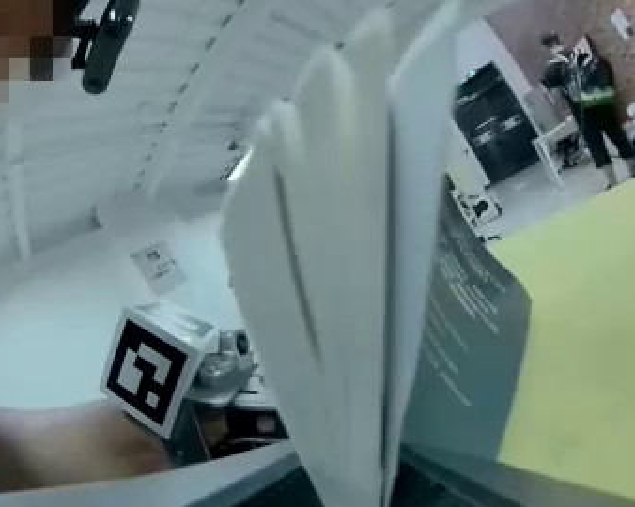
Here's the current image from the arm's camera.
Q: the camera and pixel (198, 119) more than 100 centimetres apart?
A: Yes
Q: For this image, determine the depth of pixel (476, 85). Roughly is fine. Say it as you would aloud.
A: Seven hundred eight centimetres
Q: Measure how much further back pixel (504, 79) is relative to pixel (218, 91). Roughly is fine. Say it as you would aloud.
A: Three hundred seventy centimetres
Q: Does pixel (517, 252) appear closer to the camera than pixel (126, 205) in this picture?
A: Yes
